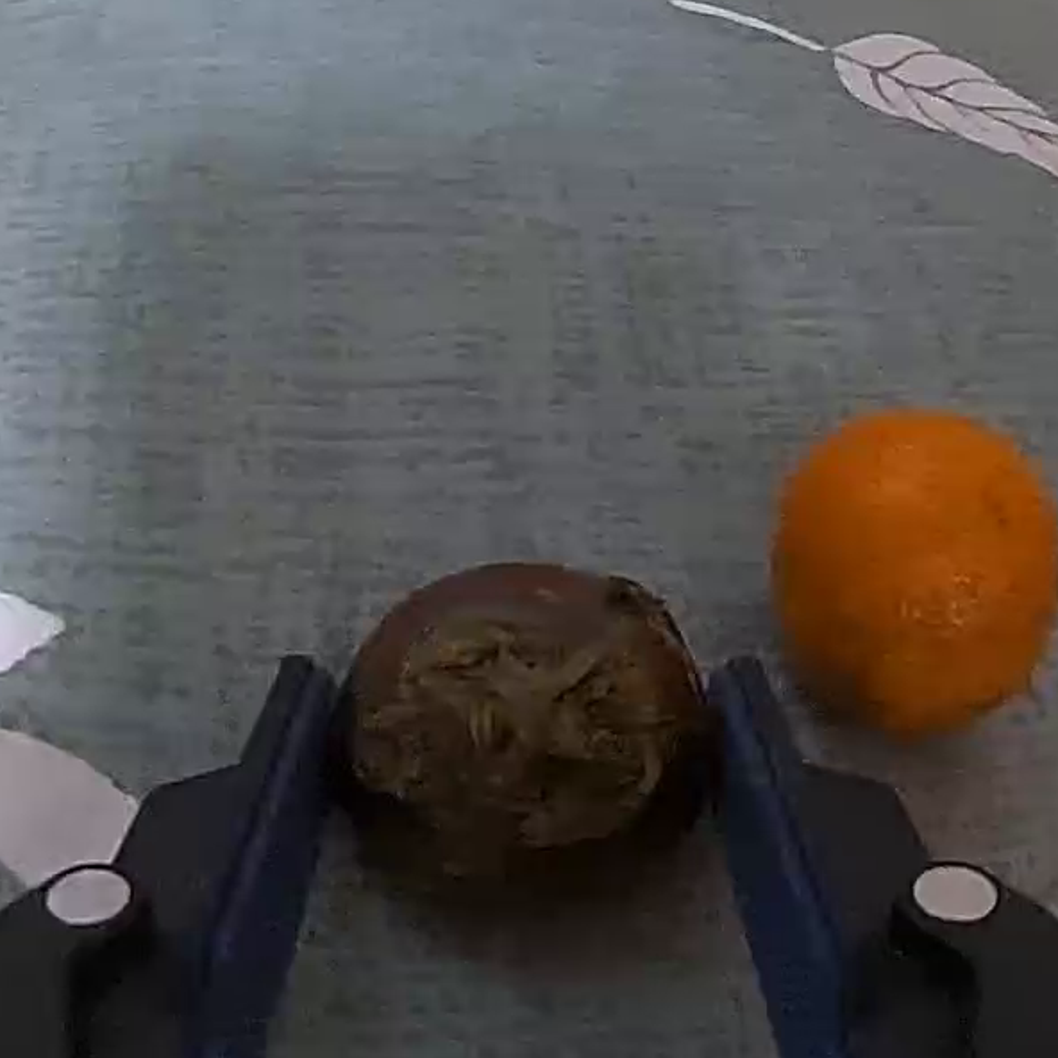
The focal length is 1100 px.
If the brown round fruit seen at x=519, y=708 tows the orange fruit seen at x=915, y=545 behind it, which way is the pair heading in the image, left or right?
left
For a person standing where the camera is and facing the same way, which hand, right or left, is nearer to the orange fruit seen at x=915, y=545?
right
